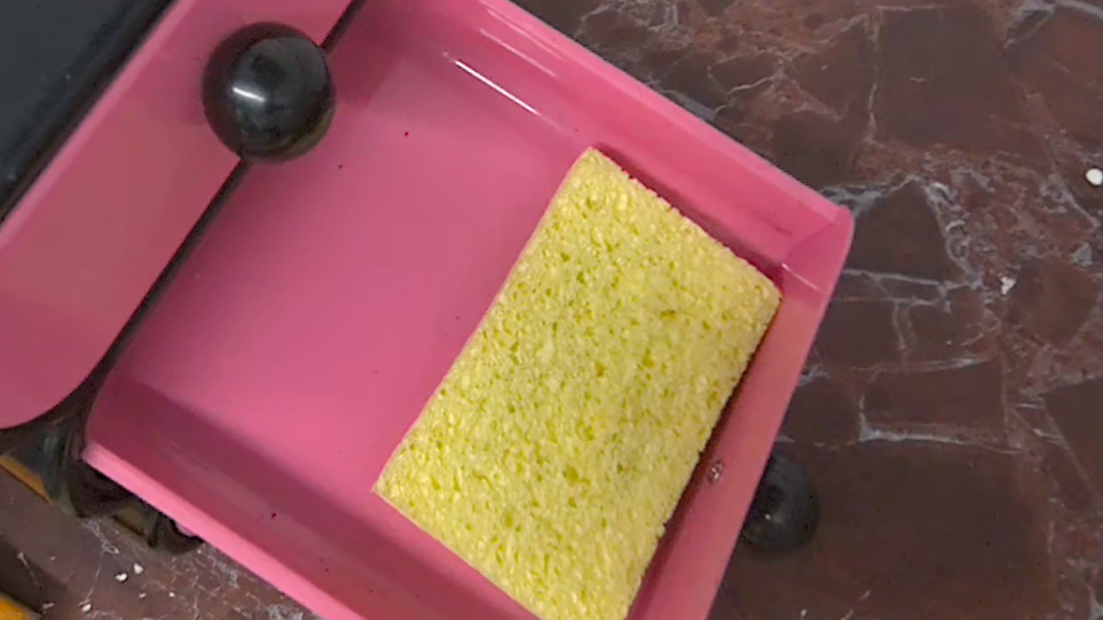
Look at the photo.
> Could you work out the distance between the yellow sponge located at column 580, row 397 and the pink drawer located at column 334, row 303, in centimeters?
The straight-line distance between the yellow sponge located at column 580, row 397 and the pink drawer located at column 334, row 303 is 8 centimeters.
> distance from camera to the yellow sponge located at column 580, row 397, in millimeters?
The z-distance from the camera to the yellow sponge located at column 580, row 397 is 267 millimeters.
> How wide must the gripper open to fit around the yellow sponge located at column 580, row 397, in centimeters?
A gripper closing on the yellow sponge located at column 580, row 397 needs an opening of about 7 centimeters.
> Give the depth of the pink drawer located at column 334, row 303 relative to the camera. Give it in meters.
The pink drawer located at column 334, row 303 appears at a camera distance of 0.28 meters.
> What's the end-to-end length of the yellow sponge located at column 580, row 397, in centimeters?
Judging from the image, the yellow sponge located at column 580, row 397 is about 12 centimeters long.
